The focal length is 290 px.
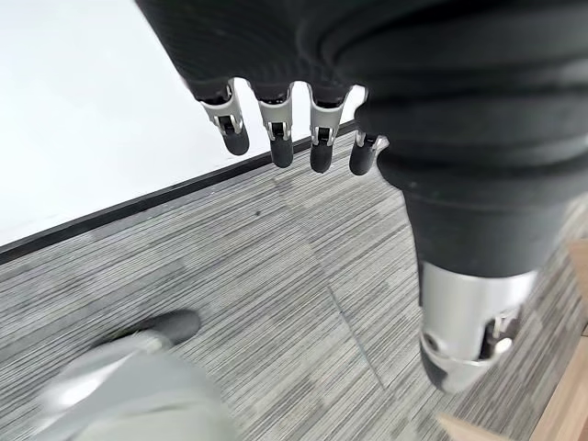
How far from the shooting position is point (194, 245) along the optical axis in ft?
1.96

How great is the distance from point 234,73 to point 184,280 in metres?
0.56

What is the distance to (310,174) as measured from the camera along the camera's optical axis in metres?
0.76

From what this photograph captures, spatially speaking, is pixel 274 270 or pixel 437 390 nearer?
pixel 274 270

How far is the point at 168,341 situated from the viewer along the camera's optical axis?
0.53 m

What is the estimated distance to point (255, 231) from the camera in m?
0.66

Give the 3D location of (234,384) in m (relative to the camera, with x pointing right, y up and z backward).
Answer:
(-0.130, -0.293, -0.576)

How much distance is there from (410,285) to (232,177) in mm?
574

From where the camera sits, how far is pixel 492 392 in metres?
0.90

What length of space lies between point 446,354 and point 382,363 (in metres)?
0.74

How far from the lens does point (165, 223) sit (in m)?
0.58

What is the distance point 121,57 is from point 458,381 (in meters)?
0.40

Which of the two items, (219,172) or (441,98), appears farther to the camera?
(219,172)

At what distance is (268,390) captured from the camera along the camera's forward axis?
602 millimetres

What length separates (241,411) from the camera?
572 mm

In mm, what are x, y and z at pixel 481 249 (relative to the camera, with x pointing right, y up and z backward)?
(37, -2, -59)

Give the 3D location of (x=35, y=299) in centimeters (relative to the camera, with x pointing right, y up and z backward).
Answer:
(-43.9, -10.1, -47.8)

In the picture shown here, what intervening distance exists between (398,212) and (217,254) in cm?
55.4

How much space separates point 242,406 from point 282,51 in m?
0.64

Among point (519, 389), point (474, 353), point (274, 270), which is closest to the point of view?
point (474, 353)

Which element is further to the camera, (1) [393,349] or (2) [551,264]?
(2) [551,264]

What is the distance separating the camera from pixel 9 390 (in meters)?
0.44

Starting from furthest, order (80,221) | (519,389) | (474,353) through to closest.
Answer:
(519,389), (80,221), (474,353)
